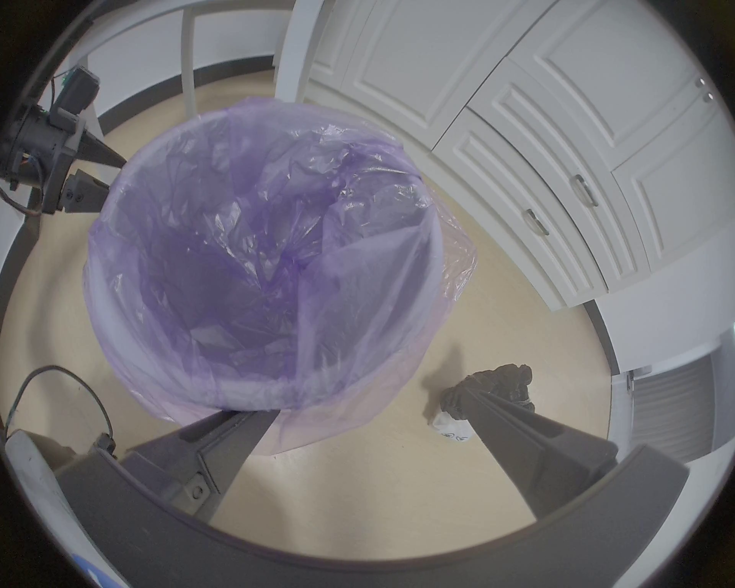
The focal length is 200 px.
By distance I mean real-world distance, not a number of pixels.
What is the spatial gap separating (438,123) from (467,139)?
0.097 metres

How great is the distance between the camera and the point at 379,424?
0.967 ft

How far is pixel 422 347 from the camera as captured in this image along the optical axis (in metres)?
0.365

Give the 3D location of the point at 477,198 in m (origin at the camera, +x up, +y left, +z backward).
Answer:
(0.318, -0.367, -0.567)

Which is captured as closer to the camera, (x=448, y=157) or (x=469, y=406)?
(x=469, y=406)

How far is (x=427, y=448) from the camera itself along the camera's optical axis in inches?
11.92

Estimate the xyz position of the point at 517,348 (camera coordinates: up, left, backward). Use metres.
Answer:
(-0.158, -0.444, -0.487)

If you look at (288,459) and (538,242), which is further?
(538,242)

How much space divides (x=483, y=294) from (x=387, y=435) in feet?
1.399

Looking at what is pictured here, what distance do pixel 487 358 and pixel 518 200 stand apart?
18.76 inches

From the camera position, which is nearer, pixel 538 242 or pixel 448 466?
pixel 448 466

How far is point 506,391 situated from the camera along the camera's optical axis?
9.54 inches

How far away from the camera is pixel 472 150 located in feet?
1.505

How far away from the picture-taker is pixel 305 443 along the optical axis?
0.243 m

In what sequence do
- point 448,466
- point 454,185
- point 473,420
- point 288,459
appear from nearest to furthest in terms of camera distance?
point 473,420 → point 288,459 → point 448,466 → point 454,185

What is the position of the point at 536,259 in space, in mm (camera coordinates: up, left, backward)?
(125, -598, -561)

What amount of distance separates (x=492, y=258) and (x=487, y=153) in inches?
12.87

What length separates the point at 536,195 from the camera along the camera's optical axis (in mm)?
431

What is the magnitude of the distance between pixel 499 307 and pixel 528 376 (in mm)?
323

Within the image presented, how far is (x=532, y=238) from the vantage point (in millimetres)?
526

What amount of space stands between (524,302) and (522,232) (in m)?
0.239

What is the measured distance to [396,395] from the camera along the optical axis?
321mm

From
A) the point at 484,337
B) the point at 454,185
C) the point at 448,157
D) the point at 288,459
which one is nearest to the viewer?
the point at 288,459
